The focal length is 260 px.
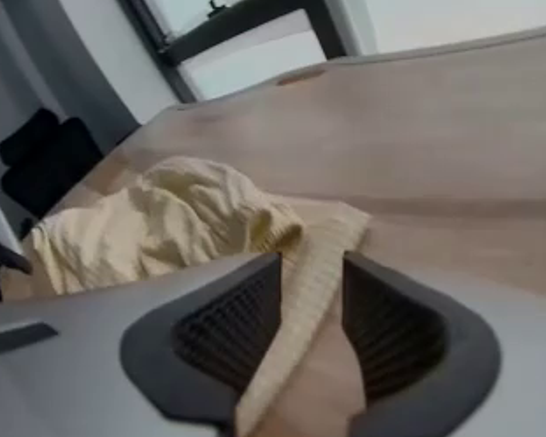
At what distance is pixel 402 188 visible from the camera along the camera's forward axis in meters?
0.187

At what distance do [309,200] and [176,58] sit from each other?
1.220 m

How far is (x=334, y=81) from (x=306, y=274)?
0.315 meters

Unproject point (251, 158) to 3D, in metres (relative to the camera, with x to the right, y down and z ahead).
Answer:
(-0.028, -0.074, 0.332)

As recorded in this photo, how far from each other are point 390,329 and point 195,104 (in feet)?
2.500

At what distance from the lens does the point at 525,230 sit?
0.389 feet

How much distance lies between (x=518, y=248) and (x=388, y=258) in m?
0.078

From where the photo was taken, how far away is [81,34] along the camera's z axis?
32.67 inches

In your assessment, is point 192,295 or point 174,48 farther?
point 174,48

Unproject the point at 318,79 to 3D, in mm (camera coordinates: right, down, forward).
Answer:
(76, -234, 404)

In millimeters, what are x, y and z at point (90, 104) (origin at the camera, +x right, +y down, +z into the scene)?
(-1116, -587, 1344)

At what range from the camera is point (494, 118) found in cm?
16.8

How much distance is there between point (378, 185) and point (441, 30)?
65.1 centimetres

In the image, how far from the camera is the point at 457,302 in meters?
0.069

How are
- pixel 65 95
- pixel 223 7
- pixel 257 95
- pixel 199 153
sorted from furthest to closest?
1. pixel 65 95
2. pixel 223 7
3. pixel 257 95
4. pixel 199 153

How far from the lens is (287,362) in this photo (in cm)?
16.1

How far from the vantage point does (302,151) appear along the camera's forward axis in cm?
28.4

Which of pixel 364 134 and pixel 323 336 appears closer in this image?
pixel 323 336

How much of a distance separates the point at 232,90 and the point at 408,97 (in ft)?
3.385

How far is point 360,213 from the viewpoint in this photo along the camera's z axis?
195 millimetres

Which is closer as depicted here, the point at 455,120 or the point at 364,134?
the point at 455,120

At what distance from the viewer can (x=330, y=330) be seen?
0.522 feet

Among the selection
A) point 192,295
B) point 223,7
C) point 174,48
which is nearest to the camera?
point 192,295
